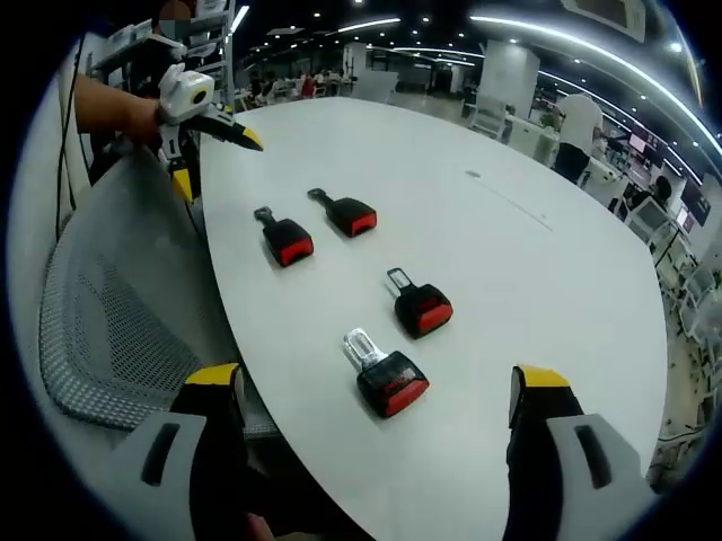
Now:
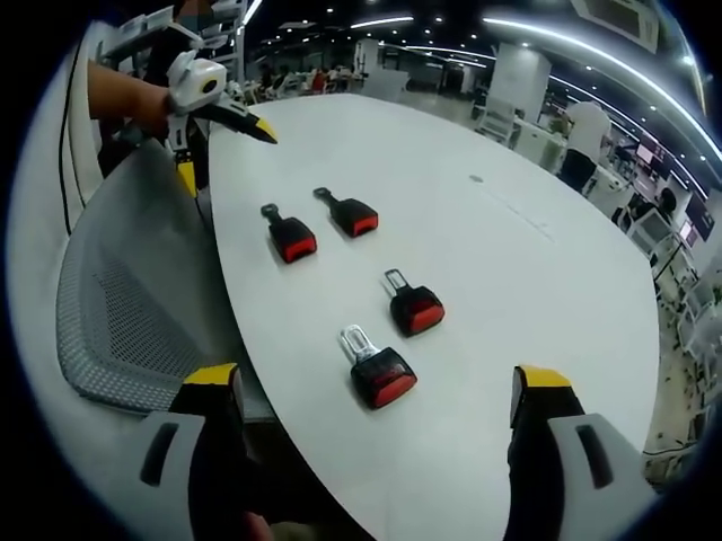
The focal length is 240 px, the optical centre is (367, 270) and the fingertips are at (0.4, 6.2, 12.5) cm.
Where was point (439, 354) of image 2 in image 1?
[448, 355]
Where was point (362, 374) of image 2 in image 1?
[370, 382]
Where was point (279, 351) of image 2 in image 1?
[279, 360]
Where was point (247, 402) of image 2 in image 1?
[247, 413]
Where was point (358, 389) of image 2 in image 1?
[366, 398]
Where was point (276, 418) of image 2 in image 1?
[278, 431]
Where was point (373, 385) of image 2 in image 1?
[382, 392]
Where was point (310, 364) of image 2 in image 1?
[313, 373]
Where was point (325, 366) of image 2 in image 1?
[329, 375]
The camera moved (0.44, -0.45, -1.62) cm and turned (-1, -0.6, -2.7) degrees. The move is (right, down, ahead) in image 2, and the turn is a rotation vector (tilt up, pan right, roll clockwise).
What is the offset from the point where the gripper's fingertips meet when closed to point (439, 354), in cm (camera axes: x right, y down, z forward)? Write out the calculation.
Same point in image 1: (448, 355)
Lens distortion: small
Corrected for the turn = (448, 355) rotated by (1, 0.6, 2.7) degrees = (446, 354)
Shift in x = 446 - 439 = 7 px, too small to triangulate
Depth by eye ≈ 25.5 cm
Right of the camera ≈ 8.2 cm
Down from the camera ≈ 9.7 cm
From the fingertips = (right, down, depth) - fingertips = (8.2, 9.7, 25.5) - (0.4, 6.2, 12.5) = (7.8, 3.5, 13.0) cm
Between the fingers? no
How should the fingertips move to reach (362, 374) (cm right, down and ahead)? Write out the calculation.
Same point in image 1: (370, 382)
Lens distortion: small
Corrected for the turn = (370, 382) rotated by (1, 0.6, 2.7) degrees = (367, 377)
Shift in x = 367 - 362 = 5 px, too small to triangulate
Depth by eye ≈ 21.0 cm
Right of the camera ≈ -0.5 cm
Down from the camera ≈ 9.8 cm
From the fingertips = (right, down, depth) - fingertips = (-0.5, 9.8, 21.0) - (0.4, 6.2, 12.5) = (-0.9, 3.6, 8.5) cm
Between the fingers? no
